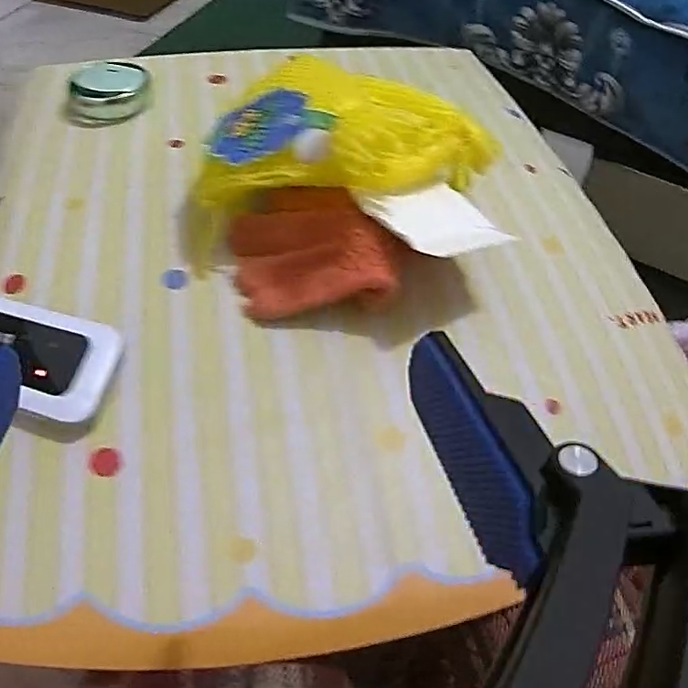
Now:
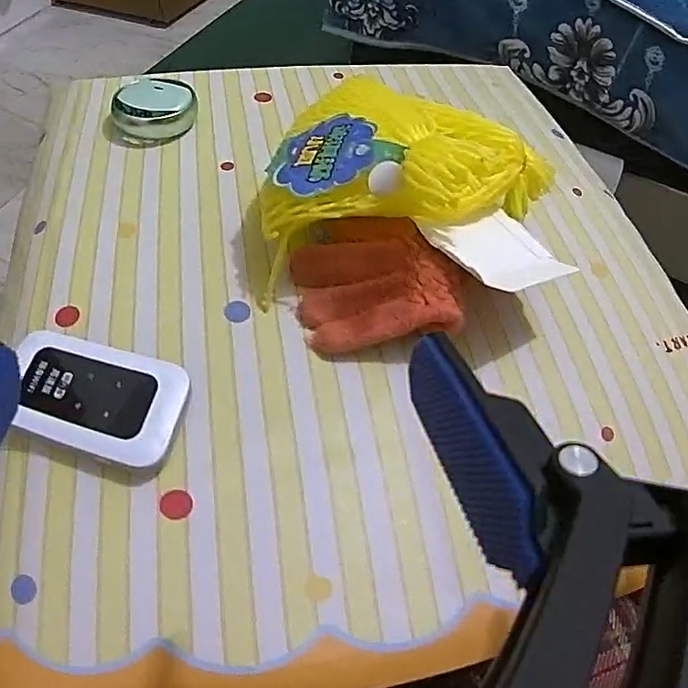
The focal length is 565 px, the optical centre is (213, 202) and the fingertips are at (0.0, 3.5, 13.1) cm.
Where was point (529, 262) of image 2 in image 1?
[469, 232]
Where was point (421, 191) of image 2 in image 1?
[346, 157]
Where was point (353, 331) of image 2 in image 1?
[287, 298]
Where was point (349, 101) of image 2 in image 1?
[290, 77]
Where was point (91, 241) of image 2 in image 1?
[41, 215]
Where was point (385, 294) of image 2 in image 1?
[319, 262]
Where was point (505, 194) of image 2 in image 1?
[449, 167]
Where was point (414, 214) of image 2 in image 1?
[348, 183]
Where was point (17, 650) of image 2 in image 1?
out of view
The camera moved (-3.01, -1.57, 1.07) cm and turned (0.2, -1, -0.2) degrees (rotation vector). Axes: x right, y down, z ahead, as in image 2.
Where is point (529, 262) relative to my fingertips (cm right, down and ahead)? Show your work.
Same point in image 1: (469, 232)
Lens distortion: too large to triangulate
Estimated depth ≈ 28.3 cm
Right of the camera ≈ 17.9 cm
Down from the camera ≈ 3.4 cm
Offset = (right, down, depth) - fingertips = (17.9, 3.4, 28.3) - (0.0, 3.5, 13.1) = (17.9, -0.1, 15.2) cm
Would closing now pinch that exact spot? no
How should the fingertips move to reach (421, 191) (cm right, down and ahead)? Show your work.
Same point in image 1: (346, 157)
Lens distortion: too large to triangulate
Estimated depth ≈ 27.6 cm
Right of the camera ≈ 10.7 cm
Down from the camera ≈ -0.6 cm
Offset = (right, down, depth) - fingertips = (10.7, -0.6, 27.6) - (0.0, 3.5, 13.1) = (10.7, -4.1, 14.5) cm
Would closing now pinch that exact spot? no
